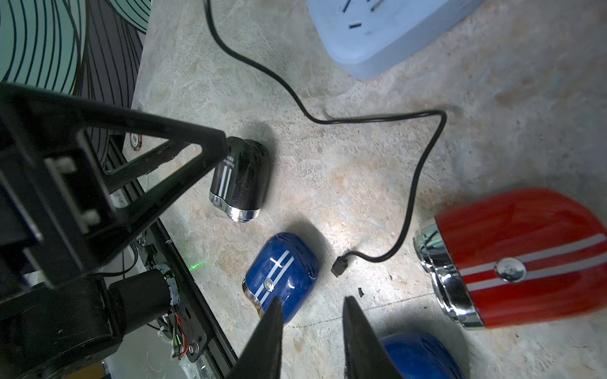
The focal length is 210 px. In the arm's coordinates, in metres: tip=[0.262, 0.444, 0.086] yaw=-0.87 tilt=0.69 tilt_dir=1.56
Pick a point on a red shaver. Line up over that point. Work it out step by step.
Red shaver: at (525, 259)
Spot straight below the gripper: (362, 257)
Error right in the picture ≈ 0.080 m
Error up in the picture ≈ 0.023 m
Picture right, in the arm's axes = (cos(yaw), sin(yaw)) = (cos(-0.87), sin(-0.87)) = (0.645, -0.764)
Picture up, in the arm's axes = (-sin(yaw), cos(yaw)) = (0.764, 0.645)
Move = error right * picture right + error up * picture up = 0.080 * (0.645, -0.764) + 0.023 * (0.764, 0.645) = (0.069, -0.046) m
Goal = tip + move = (0.262, 0.444) + (0.069, -0.046) = (0.331, 0.398) m
Length of the move = sqrt(0.069^2 + (-0.046)^2) = 0.083 m
Already lined up (within 0.02 m)? 0.083 >= 0.02, so no
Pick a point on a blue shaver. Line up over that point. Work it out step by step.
Blue shaver: at (282, 275)
Spot straight below the gripper: (362, 257)
Error right in the picture ≈ -0.056 m
Error up in the picture ≈ -0.017 m
Picture right, in the arm's axes = (cos(yaw), sin(yaw)) = (cos(-0.87), sin(-0.87)) = (0.645, -0.764)
Picture up, in the arm's axes = (-sin(yaw), cos(yaw)) = (0.764, 0.645)
Move = error right * picture right + error up * picture up = -0.056 * (0.645, -0.764) + (-0.017) * (0.764, 0.645) = (-0.049, 0.032) m
Goal = tip + move = (0.262, 0.444) + (-0.049, 0.032) = (0.213, 0.476) m
Length of the move = sqrt((-0.049)^2 + 0.032^2) = 0.059 m
Already lined up (within 0.02 m)? 0.059 >= 0.02, so no
